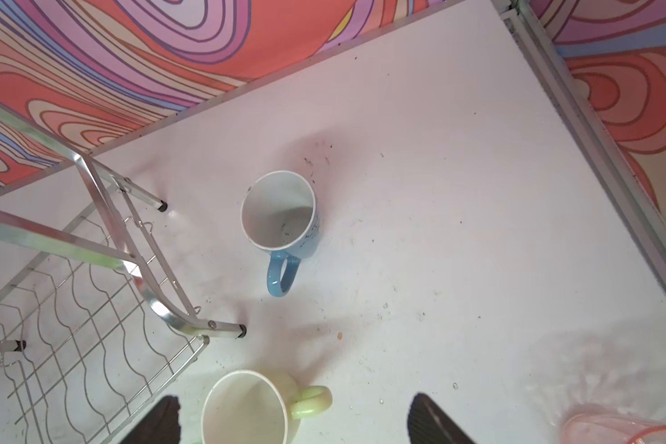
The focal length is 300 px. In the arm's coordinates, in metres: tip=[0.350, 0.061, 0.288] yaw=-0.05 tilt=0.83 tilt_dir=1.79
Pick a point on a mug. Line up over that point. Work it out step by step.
Mug: pixel (277, 211)
Where the gripper would land: (352, 363)
Error right in the picture ≈ -0.075 m
Error up in the picture ≈ 0.166 m
Picture right, in the arm's axes = (cos(yaw), sin(yaw)) = (cos(-0.05), sin(-0.05)) = (0.999, -0.050)
Picture up, in the arm's axes = (-sin(yaw), cos(yaw)) = (0.050, 0.999)
Move = error right × picture right + error up × picture up = -0.075 × (0.999, -0.050) + 0.166 × (0.050, 0.999) = (-0.067, 0.170) m
Goal = tip + move = (0.350, 0.061) + (-0.067, 0.170) = (0.283, 0.231) m
Distance to move = √((-0.067)² + 0.170²) = 0.183 m
Lined up already (within 0.02 m)? 0.183 ≥ 0.02, so no
